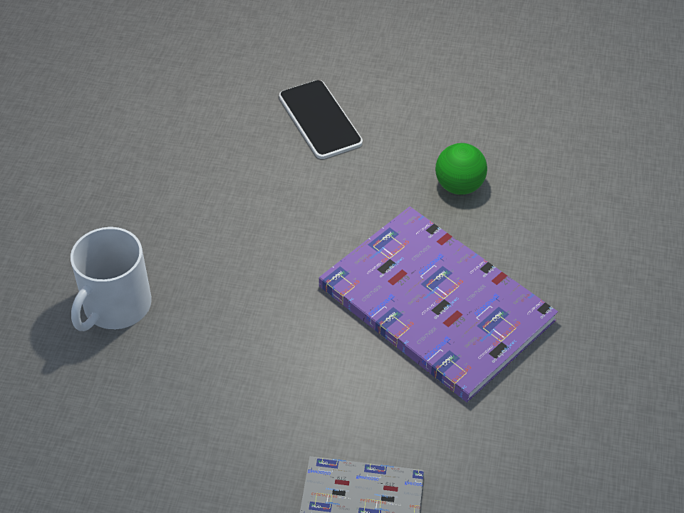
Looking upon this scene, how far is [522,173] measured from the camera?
157.0 cm

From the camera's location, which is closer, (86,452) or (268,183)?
(86,452)

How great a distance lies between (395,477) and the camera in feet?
4.166

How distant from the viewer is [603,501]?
126.3 centimetres

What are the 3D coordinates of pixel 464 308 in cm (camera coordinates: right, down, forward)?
(14.6, 6.2, 140.4)

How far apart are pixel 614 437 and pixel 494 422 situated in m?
0.133

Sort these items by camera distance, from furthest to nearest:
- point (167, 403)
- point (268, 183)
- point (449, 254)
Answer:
point (268, 183)
point (449, 254)
point (167, 403)

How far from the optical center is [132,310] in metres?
1.391

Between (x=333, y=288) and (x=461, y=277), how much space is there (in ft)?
0.512

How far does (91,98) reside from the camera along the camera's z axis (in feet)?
5.441

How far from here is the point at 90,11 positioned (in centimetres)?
178.1

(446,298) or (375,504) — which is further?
(446,298)

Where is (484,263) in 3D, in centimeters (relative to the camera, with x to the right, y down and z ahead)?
(17.4, 0.9, 144.8)

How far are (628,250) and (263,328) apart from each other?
470mm

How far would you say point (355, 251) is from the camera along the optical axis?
1460 millimetres

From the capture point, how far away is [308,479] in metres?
1.268

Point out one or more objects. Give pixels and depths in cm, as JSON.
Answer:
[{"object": "phone", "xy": [320, 119], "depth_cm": 162.2}, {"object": "mug", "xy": [113, 294], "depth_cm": 135.4}]

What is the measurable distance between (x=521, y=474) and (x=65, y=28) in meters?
0.958
